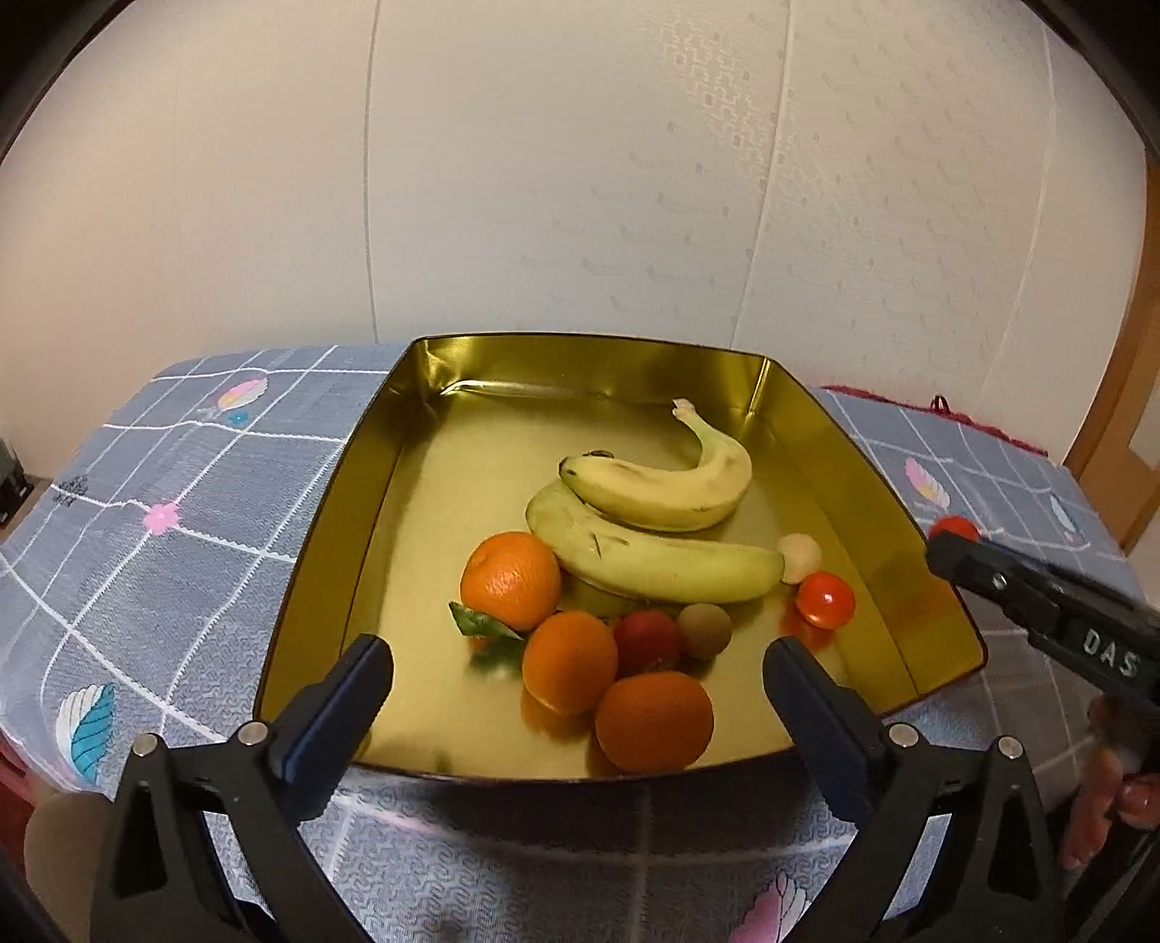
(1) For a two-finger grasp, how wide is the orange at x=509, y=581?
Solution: 0.039 meters
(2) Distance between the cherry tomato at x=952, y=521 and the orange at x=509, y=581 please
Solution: 0.188 meters
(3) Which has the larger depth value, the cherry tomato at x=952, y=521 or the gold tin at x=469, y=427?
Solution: the gold tin
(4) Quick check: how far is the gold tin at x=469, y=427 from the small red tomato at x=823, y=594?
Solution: 0.240 meters
